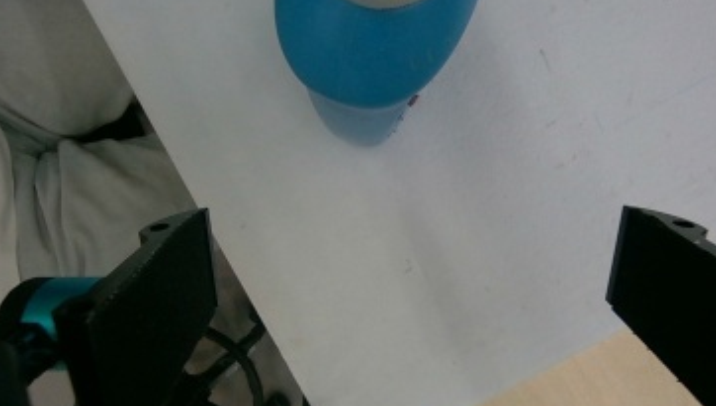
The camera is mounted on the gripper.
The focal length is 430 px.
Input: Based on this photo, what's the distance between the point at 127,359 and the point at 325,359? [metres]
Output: Around 0.227 metres.
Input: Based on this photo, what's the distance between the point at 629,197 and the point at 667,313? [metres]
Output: Around 0.224 metres.
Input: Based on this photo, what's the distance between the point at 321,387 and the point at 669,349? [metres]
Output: Around 0.237 metres.
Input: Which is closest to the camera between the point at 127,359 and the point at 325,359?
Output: The point at 127,359.
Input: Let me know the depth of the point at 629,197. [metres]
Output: Around 0.271 metres.
